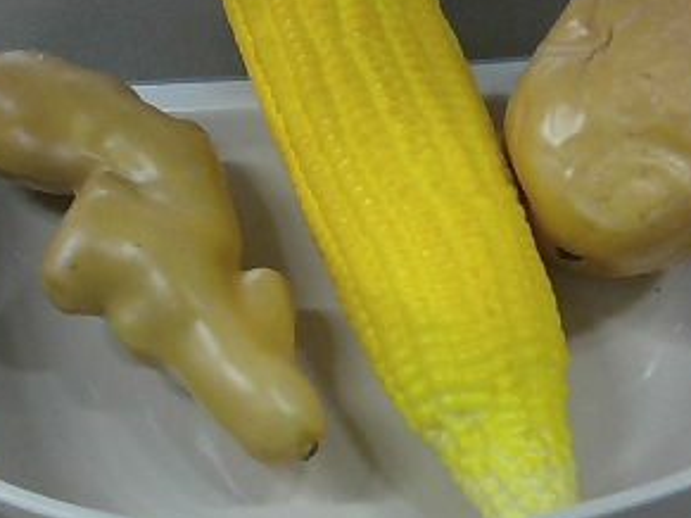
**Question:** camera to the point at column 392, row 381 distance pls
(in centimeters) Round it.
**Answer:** 23 cm

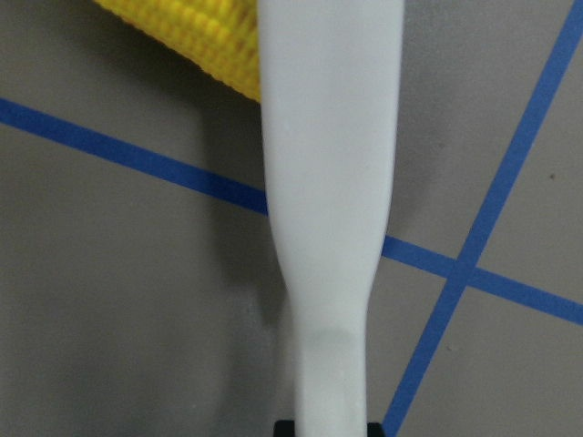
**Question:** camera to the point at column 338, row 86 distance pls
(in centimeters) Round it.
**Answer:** 11 cm

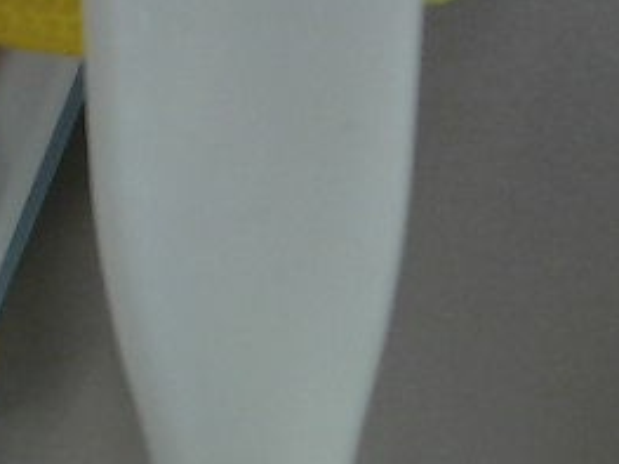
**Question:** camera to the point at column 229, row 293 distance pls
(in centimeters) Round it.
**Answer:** 11 cm

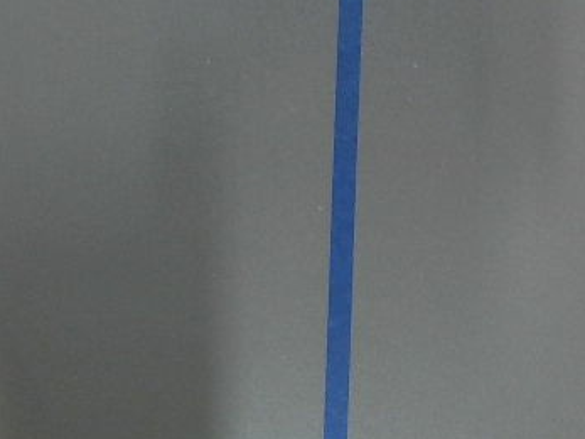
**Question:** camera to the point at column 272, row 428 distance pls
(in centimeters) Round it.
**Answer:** 33 cm

